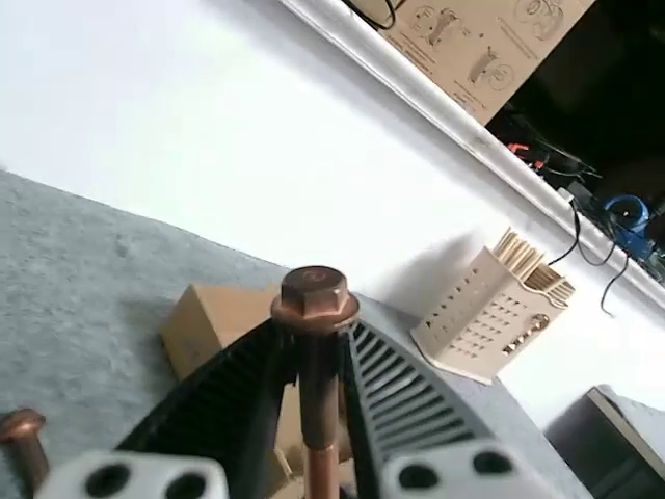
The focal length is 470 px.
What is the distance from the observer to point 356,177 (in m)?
0.588

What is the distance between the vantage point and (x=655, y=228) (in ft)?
3.000

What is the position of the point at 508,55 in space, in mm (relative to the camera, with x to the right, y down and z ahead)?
(207, -229, 556)

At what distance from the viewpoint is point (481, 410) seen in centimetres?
64.9

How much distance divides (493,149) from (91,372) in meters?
0.496

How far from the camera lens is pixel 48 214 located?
1.360ft

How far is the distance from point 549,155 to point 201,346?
555 millimetres

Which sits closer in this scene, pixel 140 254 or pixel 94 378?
pixel 94 378

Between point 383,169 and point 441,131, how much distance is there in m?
0.086

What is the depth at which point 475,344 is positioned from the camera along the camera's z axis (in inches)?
26.25

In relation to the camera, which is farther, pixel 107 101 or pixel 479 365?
pixel 479 365

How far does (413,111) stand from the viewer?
56.2 centimetres

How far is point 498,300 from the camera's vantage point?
24.64 inches

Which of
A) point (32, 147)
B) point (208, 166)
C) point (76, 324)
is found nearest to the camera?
point (76, 324)

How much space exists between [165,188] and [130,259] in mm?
100

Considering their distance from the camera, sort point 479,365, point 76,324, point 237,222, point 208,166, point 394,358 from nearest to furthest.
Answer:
point 394,358 → point 76,324 → point 208,166 → point 237,222 → point 479,365

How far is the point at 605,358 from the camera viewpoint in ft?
3.375

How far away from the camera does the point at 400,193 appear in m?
0.629

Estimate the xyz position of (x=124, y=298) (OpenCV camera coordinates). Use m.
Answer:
(-0.171, 0.040, 0.386)

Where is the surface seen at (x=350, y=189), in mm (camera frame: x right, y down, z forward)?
(23, -77, 596)

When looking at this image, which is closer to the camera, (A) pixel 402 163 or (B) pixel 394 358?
(B) pixel 394 358

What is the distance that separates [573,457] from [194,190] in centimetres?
118.6

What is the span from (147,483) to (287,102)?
1.542ft
